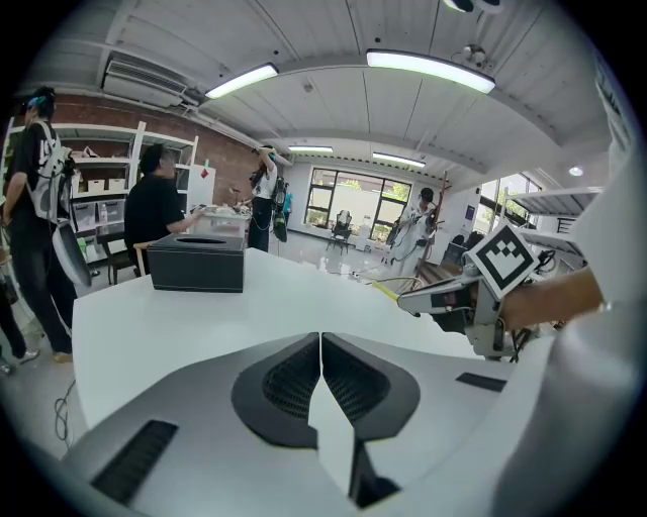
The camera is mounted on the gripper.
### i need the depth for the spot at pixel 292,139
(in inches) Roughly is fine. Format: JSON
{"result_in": 134}

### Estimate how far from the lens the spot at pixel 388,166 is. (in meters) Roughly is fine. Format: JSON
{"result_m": 4.01}

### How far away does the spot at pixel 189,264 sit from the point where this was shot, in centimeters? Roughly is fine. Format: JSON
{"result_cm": 24}

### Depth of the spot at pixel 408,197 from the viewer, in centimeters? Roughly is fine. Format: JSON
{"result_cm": 413}

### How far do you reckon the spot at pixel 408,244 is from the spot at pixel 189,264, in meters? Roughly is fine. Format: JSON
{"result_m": 2.07}

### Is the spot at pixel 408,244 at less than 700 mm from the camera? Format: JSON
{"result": false}

